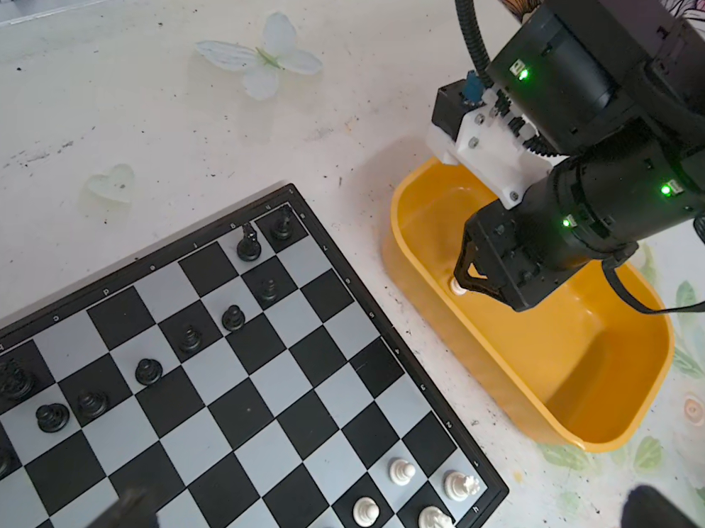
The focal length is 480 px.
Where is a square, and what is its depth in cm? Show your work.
Pixel: (223, 490)
Edge pixels: (206, 471), (239, 515)
Span in pixels = sqrt((239 - 206)^2 + (515 - 471)^2) = 55 px
True span ≈ 3.2 cm
Depth = focal length * true span / span in pixels = 480 * 3.2 / 55 = 27.9 cm
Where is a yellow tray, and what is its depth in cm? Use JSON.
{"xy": [568, 363], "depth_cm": 43.2}
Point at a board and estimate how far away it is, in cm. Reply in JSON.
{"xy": [275, 419], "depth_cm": 32.6}
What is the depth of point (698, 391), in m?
0.469
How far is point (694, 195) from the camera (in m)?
0.218
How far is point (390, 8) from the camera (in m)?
0.568
